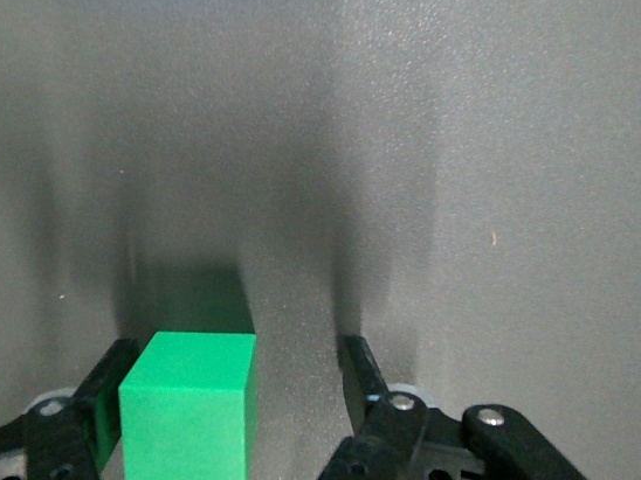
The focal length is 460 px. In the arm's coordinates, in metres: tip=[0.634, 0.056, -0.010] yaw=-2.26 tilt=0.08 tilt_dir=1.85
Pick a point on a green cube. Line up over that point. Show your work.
Green cube: at (187, 392)
Spot straight below the gripper: (241, 375)
Error right in the image: about -0.010 m
Error up in the image: about 0.018 m (as if seen from straight overhead; perspective puts the point's pixel below the landing spot)
Image right, in the arm's axes = (cos(yaw), sin(yaw)) = (cos(-2.26), sin(-2.26)) = (-0.636, -0.772)
Image up, in the arm's axes = (-sin(yaw), cos(yaw)) = (0.772, -0.636)
Move = error right * image right + error up * image up = -0.010 * (-0.636, -0.772) + 0.018 * (0.772, -0.636) = (0.020, -0.004) m
Target = tip + move = (0.634, 0.056) + (0.020, -0.004) = (0.654, 0.052) m
Length of the move = sqrt(0.020^2 + (-0.004)^2) = 0.02040 m
Lined up to begin with (within 0.02 m)? 0.02040 >= 0.02, so no
